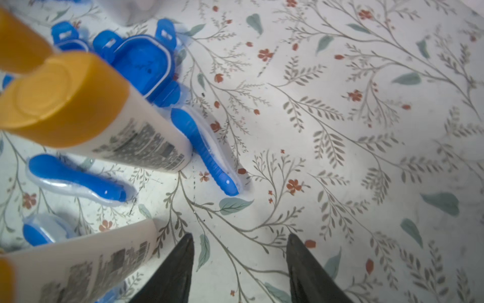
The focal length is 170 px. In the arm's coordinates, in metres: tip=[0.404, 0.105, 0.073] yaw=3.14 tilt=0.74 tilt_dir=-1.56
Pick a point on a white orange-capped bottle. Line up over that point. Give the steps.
White orange-capped bottle: pixel (73, 106)
Spot straight below the gripper: (241, 227)
Offset right in the image ≈ -0.060 m
Offset up in the image ≈ 0.052 m
Image right, in the arm's axes = (cos(yaw), sin(yaw)) = (cos(3.14), sin(3.14)) = (-1.000, 0.002)
Image up, in the arm's axes = (-sin(yaw), cos(yaw)) = (-0.002, -1.000)
Move = offset right × image right + offset up × image up = -0.060 × (-1.000, 0.002) + 0.052 × (-0.002, -1.000) = (0.060, -0.052) m
Target = tip + move = (0.404, 0.105) + (0.060, -0.052) = (0.464, 0.053) m
Distance to move = √(0.060² + (-0.052)²) = 0.079 m
Lined up already (within 0.02 m)? 0.079 ≥ 0.02, so no
